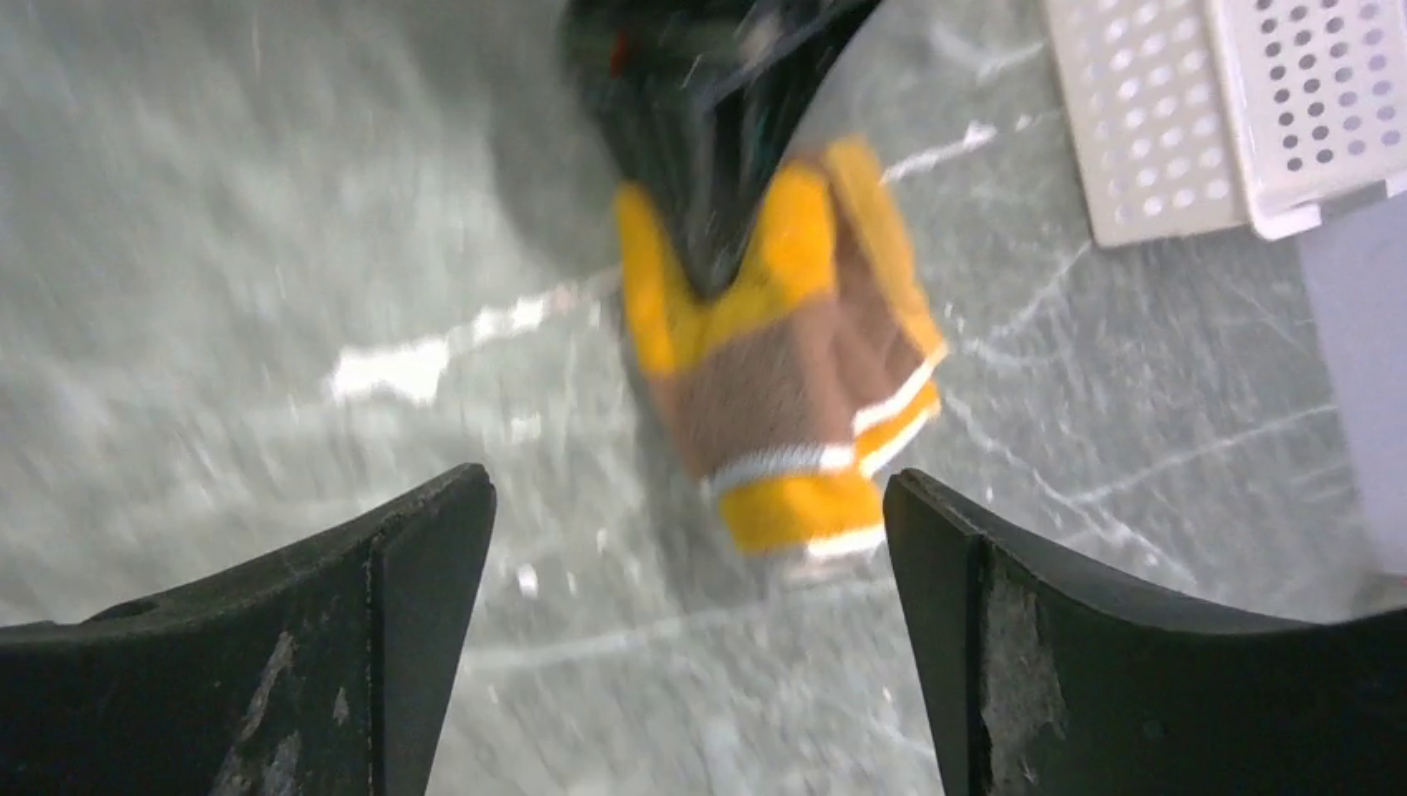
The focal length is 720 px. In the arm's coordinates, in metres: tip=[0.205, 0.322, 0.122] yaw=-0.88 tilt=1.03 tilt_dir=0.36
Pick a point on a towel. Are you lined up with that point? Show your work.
Towel: at (788, 365)
Spot straight below the gripper: (547, 470)
Error right in the picture ≈ 0.065 m
Error up in the picture ≈ 0.035 m
Picture right, in the arm's axes = (cos(yaw), sin(yaw)) = (cos(-0.88), sin(-0.88)) = (0.637, -0.771)
Picture up, in the arm's axes = (-sin(yaw), cos(yaw)) = (0.771, 0.637)
Move = error right * picture right + error up * picture up = 0.065 * (0.637, -0.771) + 0.035 * (0.771, 0.637) = (0.068, -0.028) m
New position = tip + move = (0.205, 0.322) + (0.068, -0.028) = (0.273, 0.294) m
Distance to move = sqrt(0.068^2 + (-0.028)^2) = 0.074 m
Lined up (within 0.02 m)? 0.074 >= 0.02, so no
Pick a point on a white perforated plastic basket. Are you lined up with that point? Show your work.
White perforated plastic basket: at (1238, 95)
Spot straight below the gripper: (547, 470)
Error right in the picture ≈ 0.283 m
Error up in the picture ≈ 0.165 m
Picture right, in the arm's axes = (cos(yaw), sin(yaw)) = (cos(-0.88), sin(-0.88)) = (0.637, -0.771)
Picture up, in the arm's axes = (-sin(yaw), cos(yaw)) = (0.771, 0.637)
Move = error right * picture right + error up * picture up = 0.283 * (0.637, -0.771) + 0.165 * (0.771, 0.637) = (0.307, -0.113) m
New position = tip + move = (0.205, 0.322) + (0.307, -0.113) = (0.512, 0.209) m
Distance to move = sqrt(0.307^2 + (-0.113)^2) = 0.327 m
Lined up (within 0.02 m)? 0.327 >= 0.02, so no
